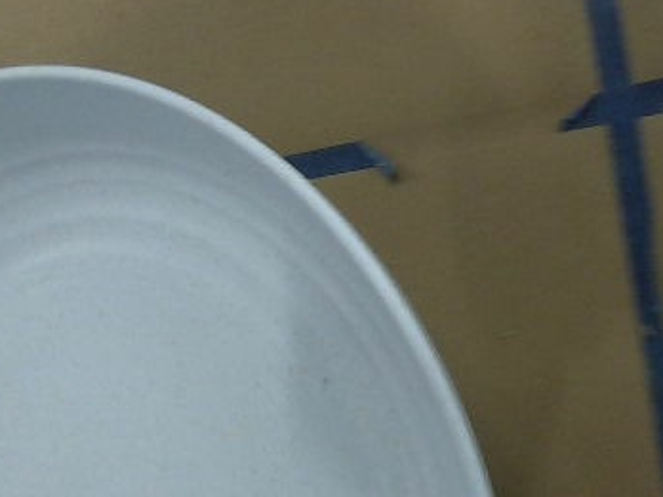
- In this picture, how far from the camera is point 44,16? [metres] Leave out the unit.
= 0.372
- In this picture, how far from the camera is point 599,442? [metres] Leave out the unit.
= 0.256
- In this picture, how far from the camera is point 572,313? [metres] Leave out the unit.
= 0.258
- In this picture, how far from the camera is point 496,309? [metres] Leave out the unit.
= 0.271
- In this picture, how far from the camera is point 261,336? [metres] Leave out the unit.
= 0.190
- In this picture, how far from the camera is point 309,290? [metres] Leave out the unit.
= 0.182
